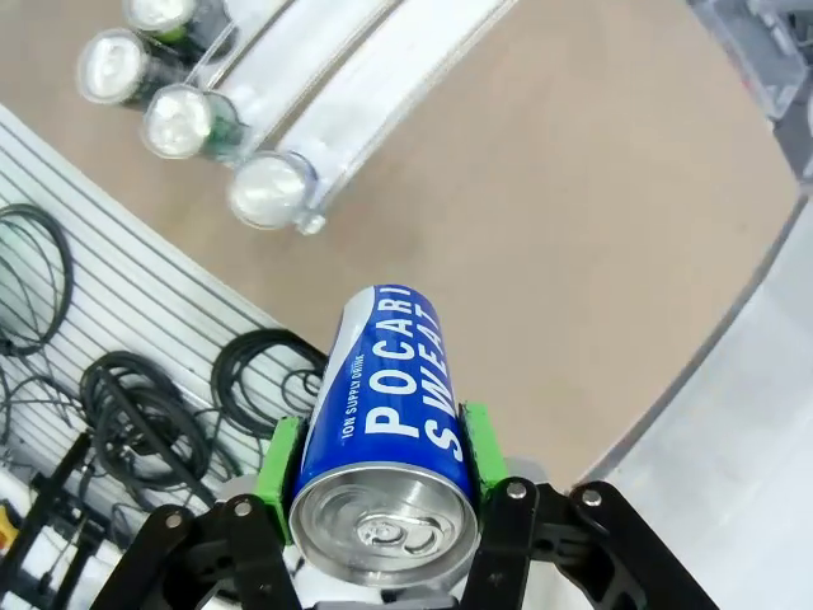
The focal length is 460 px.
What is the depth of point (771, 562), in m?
0.902
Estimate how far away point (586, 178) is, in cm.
45.0
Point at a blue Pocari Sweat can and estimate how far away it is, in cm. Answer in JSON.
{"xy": [382, 514], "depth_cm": 11.0}
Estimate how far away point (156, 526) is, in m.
0.089
